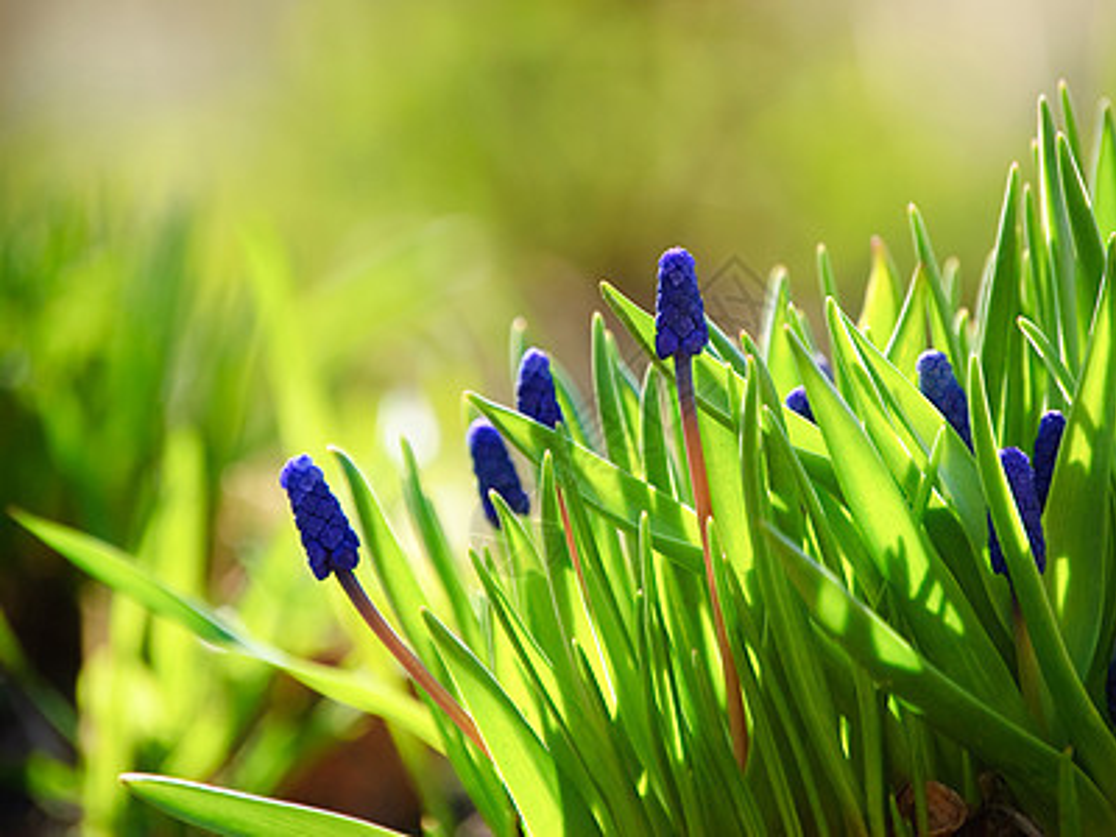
(1) Could a parallel gripper set to 2.5 cm close around the purple flower bud at (1025, 509)?
Solution: yes
(2) What is the length of the dark blue floret at (319, 517) at its widest or tallest, whichever is longer, in cm?
Solution: 2.7
(3) What's the range from the camera to the blue flower spike at (690, 344), in cm?
Solution: 46.9
(4) Could you work out the distance between the purple flower bud at (1025, 509) and the flower stem at (707, 553), in cm?
Solution: 6.9
(5) From this vantage point, how far off is the purple flower bud at (1025, 509), in cm?
Solution: 46.1
